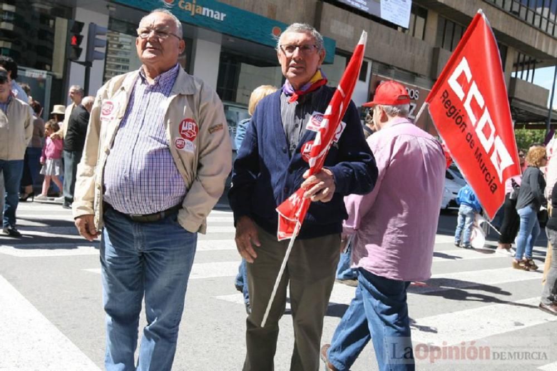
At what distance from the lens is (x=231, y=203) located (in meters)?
3.15

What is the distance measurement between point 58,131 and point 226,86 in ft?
32.9

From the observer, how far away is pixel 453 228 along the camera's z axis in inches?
597

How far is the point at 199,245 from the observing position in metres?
8.09

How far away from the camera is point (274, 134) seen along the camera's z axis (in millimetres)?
3021

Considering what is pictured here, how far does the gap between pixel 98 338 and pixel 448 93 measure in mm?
3051

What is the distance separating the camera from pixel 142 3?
15.4m

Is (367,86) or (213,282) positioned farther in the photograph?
(367,86)

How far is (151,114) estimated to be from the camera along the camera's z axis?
9.42ft

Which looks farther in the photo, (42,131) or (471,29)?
(42,131)

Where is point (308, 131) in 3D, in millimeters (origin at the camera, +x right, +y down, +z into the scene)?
(152, -272, 2943)

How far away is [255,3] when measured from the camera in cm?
1956

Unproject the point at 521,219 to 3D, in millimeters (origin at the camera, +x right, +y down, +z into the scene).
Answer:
(3835, 532, 9273)

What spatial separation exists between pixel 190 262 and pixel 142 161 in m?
0.59

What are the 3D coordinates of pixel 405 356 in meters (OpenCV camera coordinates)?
(0.69, 0.94, 3.22)

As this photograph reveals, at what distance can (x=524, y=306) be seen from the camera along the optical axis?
6.79 meters

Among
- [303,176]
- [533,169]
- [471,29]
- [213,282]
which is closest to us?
[303,176]

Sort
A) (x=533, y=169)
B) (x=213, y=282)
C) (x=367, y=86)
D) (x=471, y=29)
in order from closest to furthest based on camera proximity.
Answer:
(x=471, y=29) → (x=213, y=282) → (x=533, y=169) → (x=367, y=86)

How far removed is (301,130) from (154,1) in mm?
13854

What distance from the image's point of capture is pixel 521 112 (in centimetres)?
3719

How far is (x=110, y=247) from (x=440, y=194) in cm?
188

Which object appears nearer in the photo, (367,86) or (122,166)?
(122,166)

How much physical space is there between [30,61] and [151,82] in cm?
1415
